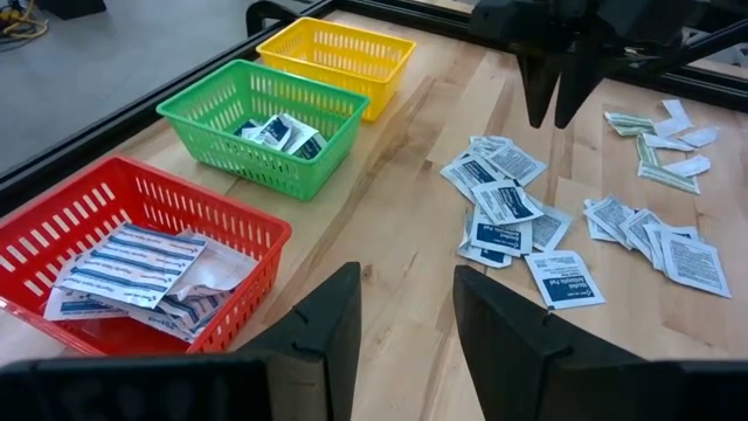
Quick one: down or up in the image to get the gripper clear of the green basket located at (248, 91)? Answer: down
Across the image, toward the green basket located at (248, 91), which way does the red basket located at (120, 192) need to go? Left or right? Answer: right
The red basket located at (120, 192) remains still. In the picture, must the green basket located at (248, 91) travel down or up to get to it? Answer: down
